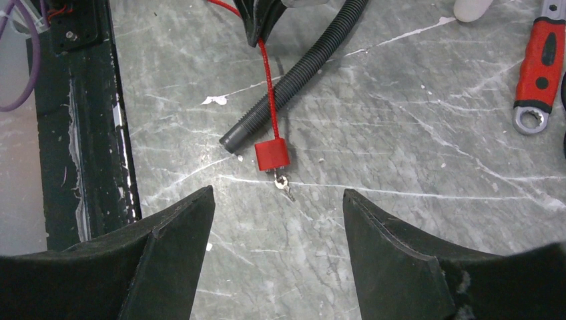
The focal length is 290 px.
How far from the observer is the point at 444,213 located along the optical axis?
0.301 m

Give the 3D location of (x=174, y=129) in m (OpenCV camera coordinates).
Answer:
(-0.143, -0.037, 0.364)

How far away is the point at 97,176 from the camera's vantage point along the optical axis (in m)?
0.363

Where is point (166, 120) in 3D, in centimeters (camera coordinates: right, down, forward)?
(-15.5, -4.9, 36.8)

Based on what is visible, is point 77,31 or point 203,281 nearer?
point 203,281

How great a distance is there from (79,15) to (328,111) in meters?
0.386

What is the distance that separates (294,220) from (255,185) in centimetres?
6.0

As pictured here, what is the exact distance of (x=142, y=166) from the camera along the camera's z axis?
359mm

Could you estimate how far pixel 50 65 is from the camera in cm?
40.6

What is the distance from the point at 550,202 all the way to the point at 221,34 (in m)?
0.422

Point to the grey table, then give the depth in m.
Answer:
(427, 207), 0.305 m

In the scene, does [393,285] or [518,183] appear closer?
[393,285]

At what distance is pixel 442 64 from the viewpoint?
1.101ft

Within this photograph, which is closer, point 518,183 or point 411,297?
point 411,297

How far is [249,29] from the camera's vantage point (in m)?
0.330

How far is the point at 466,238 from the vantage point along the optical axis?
0.293 metres

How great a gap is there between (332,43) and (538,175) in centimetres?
26.1

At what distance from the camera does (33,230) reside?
357 millimetres
